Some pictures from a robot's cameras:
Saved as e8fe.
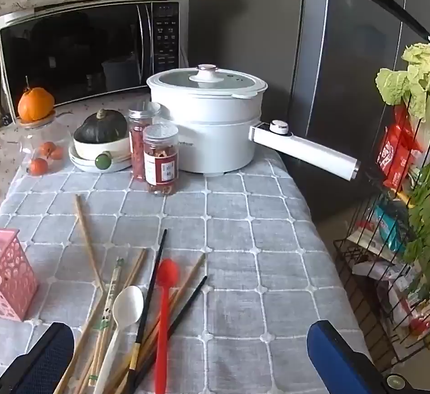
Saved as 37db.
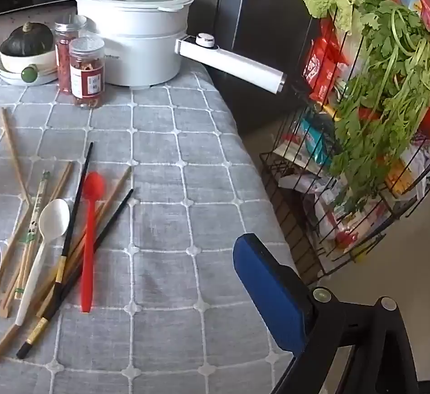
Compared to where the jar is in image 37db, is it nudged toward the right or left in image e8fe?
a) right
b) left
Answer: a
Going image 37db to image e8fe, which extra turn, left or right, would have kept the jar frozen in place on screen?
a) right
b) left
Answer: a
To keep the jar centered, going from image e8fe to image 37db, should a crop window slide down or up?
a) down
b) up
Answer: b
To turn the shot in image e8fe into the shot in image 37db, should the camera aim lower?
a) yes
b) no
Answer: a
